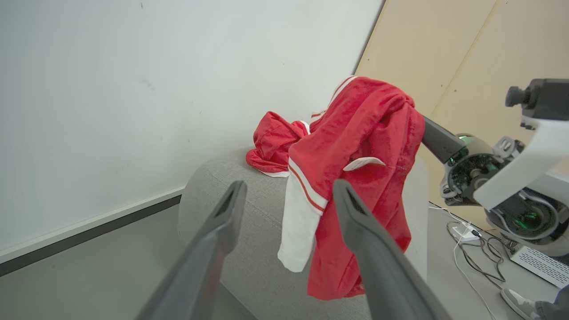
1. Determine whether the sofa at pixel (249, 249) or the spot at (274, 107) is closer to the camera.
The sofa at pixel (249, 249).
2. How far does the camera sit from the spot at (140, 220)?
Approximately 71.0 cm.
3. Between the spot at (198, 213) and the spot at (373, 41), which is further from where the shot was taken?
The spot at (373, 41).
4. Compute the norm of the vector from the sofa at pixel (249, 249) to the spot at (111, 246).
Approximately 46.9 cm.
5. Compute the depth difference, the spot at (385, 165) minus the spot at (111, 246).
Approximately -40.2 cm.
